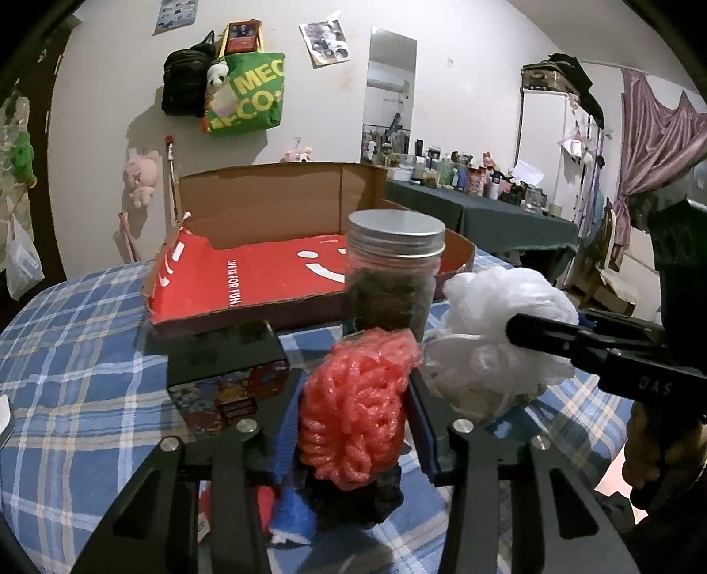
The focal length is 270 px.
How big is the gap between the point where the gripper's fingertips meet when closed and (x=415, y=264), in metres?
0.065

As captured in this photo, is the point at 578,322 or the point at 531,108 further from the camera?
the point at 531,108

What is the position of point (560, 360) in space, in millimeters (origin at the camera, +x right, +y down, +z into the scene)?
(126, 33, 128)

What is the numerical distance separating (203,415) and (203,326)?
4.05 inches

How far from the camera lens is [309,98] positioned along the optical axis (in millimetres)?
1007

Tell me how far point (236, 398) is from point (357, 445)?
7.5 centimetres

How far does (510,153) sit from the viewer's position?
5.221ft

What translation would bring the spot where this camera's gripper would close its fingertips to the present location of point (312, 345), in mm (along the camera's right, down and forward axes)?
(-37, 0, 109)

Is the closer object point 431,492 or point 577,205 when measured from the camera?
point 431,492

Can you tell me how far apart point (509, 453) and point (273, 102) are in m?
1.202

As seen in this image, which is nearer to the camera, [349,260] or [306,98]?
[349,260]

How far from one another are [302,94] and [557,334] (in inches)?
54.79

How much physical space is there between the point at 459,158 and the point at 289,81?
1.033 m

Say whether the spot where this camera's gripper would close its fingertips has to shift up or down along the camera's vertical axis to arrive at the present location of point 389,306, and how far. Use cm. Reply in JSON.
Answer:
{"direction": "up", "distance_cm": 3.5}

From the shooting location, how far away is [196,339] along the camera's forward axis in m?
0.138

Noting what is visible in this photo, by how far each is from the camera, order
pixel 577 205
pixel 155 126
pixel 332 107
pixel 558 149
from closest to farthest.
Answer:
1. pixel 155 126
2. pixel 332 107
3. pixel 558 149
4. pixel 577 205

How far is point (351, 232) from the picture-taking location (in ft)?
0.476

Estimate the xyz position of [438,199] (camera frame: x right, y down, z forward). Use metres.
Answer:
(0.323, -0.410, 0.945)

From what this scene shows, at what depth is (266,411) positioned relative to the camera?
0.086 meters

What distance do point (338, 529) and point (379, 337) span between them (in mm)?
109

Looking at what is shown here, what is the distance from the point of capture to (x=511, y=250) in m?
1.072

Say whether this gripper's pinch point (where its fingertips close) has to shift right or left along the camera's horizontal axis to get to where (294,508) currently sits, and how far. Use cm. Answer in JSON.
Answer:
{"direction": "left", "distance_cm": 2.7}

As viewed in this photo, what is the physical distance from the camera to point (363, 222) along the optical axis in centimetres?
14.2

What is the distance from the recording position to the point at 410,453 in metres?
0.155

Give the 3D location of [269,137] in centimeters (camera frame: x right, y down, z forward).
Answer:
(-39.6, -79.5, 105.1)

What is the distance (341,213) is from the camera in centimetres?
48.0

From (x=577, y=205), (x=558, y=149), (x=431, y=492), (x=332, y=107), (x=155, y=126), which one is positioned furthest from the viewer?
(x=577, y=205)
